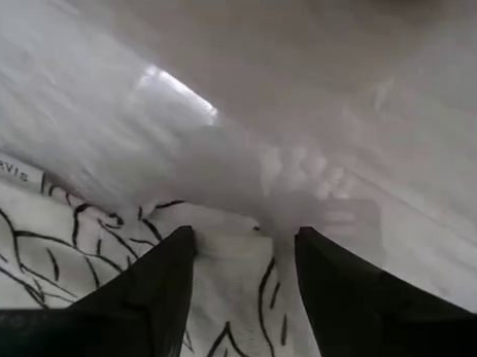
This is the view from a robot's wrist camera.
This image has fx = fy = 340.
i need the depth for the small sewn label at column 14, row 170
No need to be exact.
About 5 inches.

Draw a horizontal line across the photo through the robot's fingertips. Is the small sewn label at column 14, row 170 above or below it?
The small sewn label at column 14, row 170 appears above the robot's fingertips in the photo.

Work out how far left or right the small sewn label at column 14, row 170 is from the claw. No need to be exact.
That's 3 inches left.

